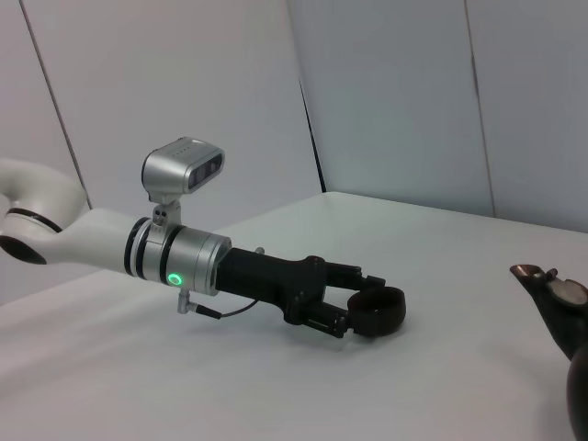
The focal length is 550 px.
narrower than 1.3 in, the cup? No.
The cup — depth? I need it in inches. 18.5 in.
